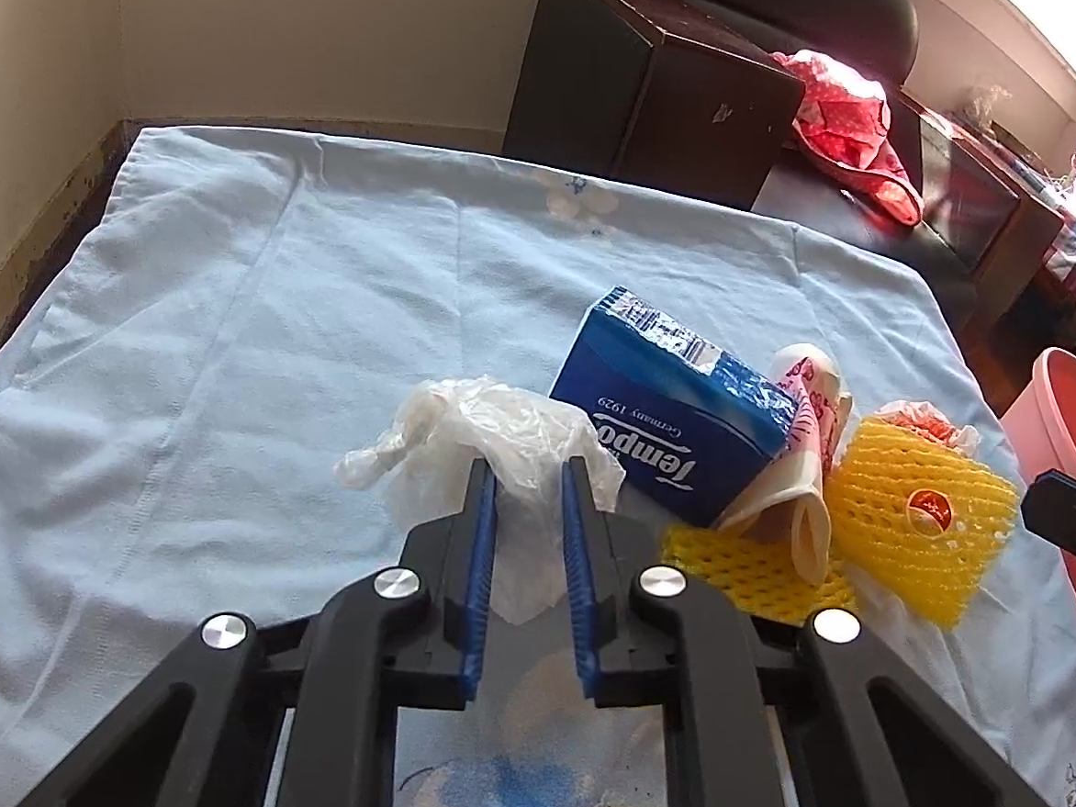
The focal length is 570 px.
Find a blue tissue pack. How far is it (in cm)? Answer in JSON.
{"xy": [690, 422], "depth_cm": 16.6}
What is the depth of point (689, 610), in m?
0.070
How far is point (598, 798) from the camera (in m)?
0.113
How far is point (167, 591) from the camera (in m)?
0.125
